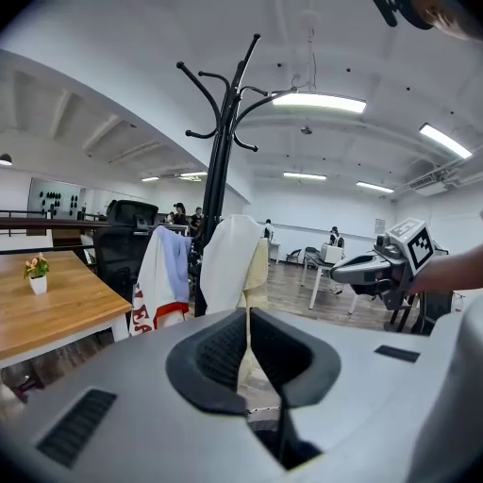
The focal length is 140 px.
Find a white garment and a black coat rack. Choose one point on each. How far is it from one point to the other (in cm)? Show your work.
White garment: at (230, 249), depth ≈ 29.4 cm
Black coat rack: at (228, 118), depth ≈ 29.3 cm
Offset across the image ≈ 33.1 cm
Depth offset = 29.4 − 29.3 = 0.1 cm
Distance = √(offset across the image² + depth offset²) = √(33.1² + 0.1²) = 33.1 cm
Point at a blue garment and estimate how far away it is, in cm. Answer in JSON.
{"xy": [175, 245], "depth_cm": 30.6}
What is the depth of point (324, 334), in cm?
6.1
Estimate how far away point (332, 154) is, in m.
3.07
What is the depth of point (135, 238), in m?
0.73
